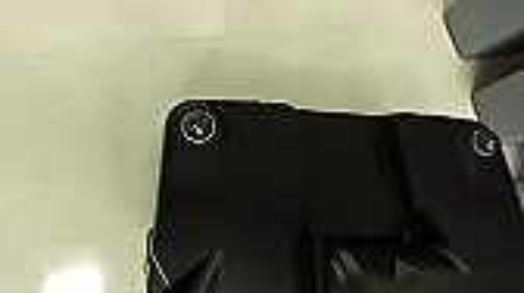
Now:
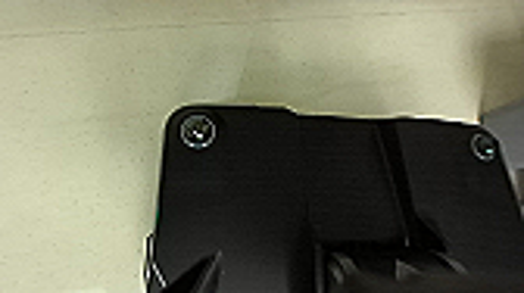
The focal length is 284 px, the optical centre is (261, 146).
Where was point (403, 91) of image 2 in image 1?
[401, 90]
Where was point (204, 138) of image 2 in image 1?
[204, 133]
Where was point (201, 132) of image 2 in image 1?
[200, 126]
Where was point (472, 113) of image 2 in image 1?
[469, 111]
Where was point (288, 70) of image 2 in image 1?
[286, 67]
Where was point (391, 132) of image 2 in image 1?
[391, 128]
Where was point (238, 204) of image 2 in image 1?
[238, 200]
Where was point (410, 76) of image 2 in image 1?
[408, 74]
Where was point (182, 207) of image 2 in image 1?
[181, 203]
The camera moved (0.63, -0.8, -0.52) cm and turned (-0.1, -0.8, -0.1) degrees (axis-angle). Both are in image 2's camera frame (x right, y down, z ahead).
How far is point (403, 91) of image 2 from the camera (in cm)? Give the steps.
Match in image 1: (401, 90)
Lens distortion: small
Without the rotation = (401, 90) rotated by (0.1, 0.8, 0.1) degrees = (406, 89)
Parallax in x = 406 − 403 = 3 px, too small to triangulate
Estimated depth ≈ 90.6 cm
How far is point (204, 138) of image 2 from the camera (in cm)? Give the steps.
Match in image 1: (204, 133)
Lens distortion: small
Without the rotation = (204, 133) rotated by (0.1, 0.8, 0.1) degrees = (208, 132)
Parallax in y = 132 − 138 = -6 px, too small to triangulate
Estimated depth ≈ 45.0 cm
